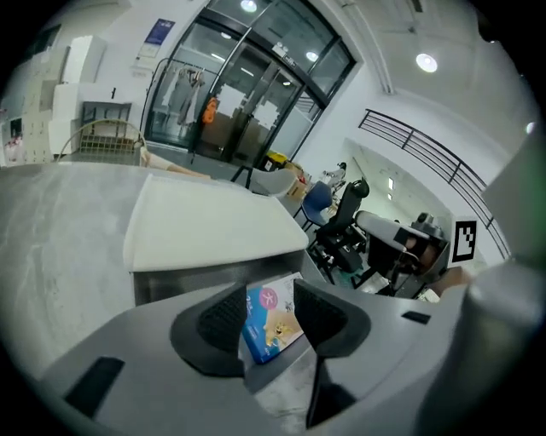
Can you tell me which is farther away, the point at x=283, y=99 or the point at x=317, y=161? the point at x=317, y=161
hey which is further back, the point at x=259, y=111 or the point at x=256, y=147 the point at x=256, y=147
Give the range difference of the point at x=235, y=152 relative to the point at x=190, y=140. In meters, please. about 0.63 m
